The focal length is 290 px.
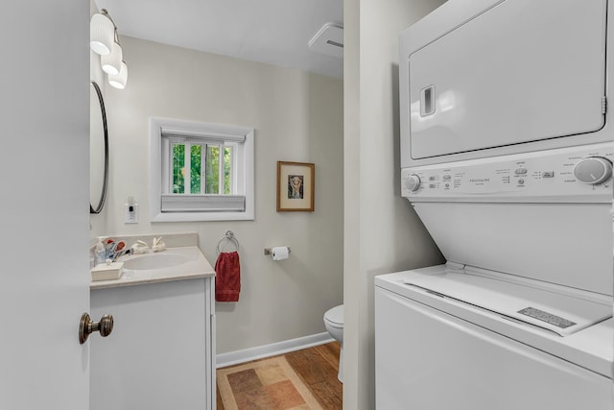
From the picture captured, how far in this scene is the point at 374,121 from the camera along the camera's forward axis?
1.19 metres

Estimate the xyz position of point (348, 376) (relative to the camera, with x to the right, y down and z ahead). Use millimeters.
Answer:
(180, 742, 1246)

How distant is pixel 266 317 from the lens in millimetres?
2434

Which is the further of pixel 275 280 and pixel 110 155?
pixel 275 280

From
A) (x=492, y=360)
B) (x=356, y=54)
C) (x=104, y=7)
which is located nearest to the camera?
(x=492, y=360)

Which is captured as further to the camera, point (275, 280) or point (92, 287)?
point (275, 280)

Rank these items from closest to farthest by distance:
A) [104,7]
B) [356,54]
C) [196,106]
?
[356,54]
[104,7]
[196,106]

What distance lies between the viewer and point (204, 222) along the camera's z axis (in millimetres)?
2236

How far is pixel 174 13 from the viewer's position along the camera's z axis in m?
1.80

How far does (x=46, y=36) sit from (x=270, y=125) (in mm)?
1955

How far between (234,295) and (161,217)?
2.60 ft

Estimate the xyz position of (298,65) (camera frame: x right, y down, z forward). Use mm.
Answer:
(-70, -1192, 2471)

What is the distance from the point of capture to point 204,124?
7.28ft

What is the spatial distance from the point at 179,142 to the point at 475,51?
6.69 ft

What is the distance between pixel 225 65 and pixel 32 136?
209 centimetres

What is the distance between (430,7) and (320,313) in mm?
2373

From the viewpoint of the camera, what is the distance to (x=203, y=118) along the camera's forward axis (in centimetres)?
223

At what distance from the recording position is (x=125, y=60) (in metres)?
2.02

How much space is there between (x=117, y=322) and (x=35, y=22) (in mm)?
1245

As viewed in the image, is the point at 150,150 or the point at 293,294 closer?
the point at 150,150

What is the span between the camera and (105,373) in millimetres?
1301

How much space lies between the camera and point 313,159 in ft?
8.59

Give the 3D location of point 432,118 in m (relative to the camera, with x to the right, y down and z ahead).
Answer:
(0.44, -0.31, 1.02)
